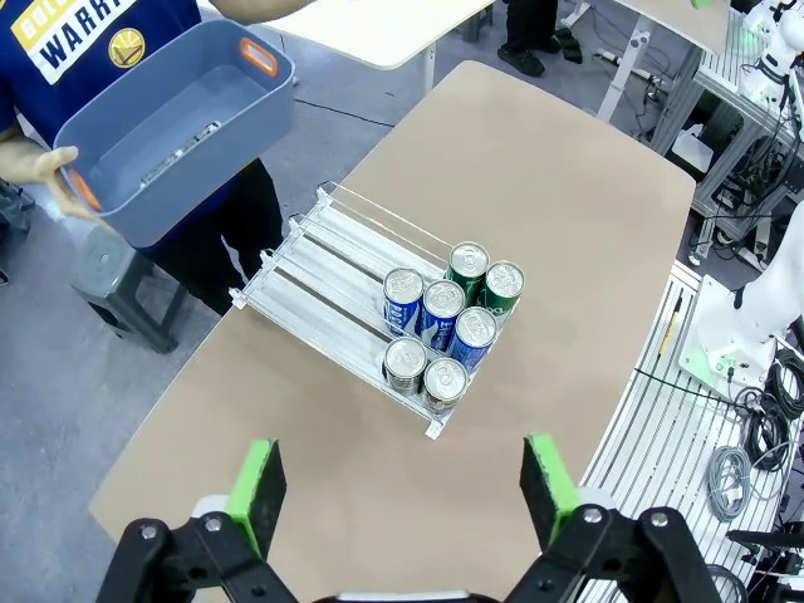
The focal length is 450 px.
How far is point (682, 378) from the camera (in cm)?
79.3
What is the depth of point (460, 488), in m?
0.59
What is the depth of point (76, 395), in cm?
147.4
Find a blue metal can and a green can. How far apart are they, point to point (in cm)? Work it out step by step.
Blue metal can: at (445, 298), depth ≈ 54.9 cm
Green can: at (467, 256), depth ≈ 57.3 cm
Gap across the image ≈ 6.2 cm
Depth gap = 57.3 - 54.9 = 2.4 cm
Total distance = sqrt(gap across the image^2 + depth gap^2) = sqrt(6.2^2 + 2.4^2) = 6.6 cm
